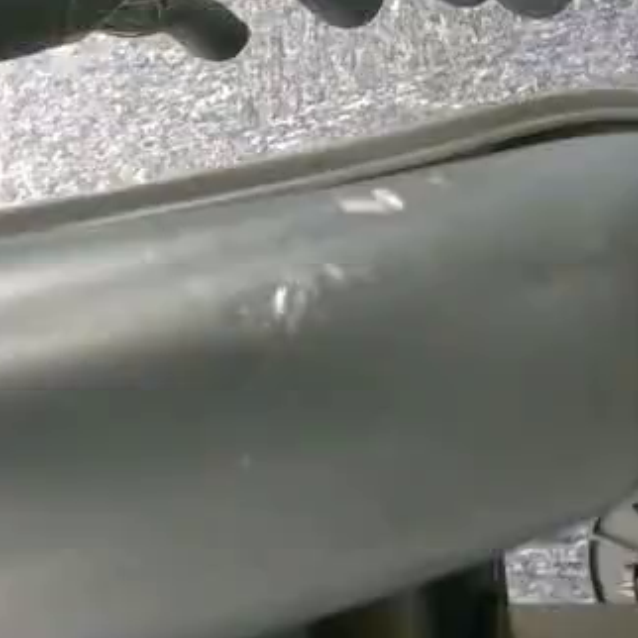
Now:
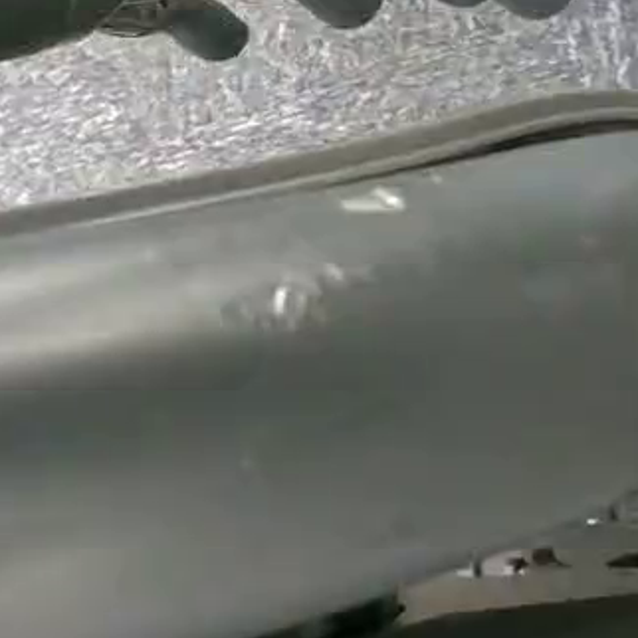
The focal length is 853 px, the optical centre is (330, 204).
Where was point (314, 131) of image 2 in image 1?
[428, 110]
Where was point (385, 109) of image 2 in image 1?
[503, 88]
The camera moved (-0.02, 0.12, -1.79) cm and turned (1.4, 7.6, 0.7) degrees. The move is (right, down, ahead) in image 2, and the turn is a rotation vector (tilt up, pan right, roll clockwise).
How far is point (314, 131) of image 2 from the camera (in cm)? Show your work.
In image 1: (428, 110)
Lens distortion: small
Without the rotation = (428, 110) rotated by (-1.4, -7.6, -0.7) degrees = (313, 131)
Parallax in x = 313 - 314 = -1 px, too small to triangulate
Estimated depth ≈ 81.7 cm
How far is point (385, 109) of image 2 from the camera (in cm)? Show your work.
In image 1: (503, 88)
Lens distortion: small
Without the rotation = (503, 88) rotated by (-1.4, -7.6, -0.7) degrees = (386, 110)
Parallax in x = 386 - 385 = 1 px, too small to triangulate
Estimated depth ≈ 78.8 cm
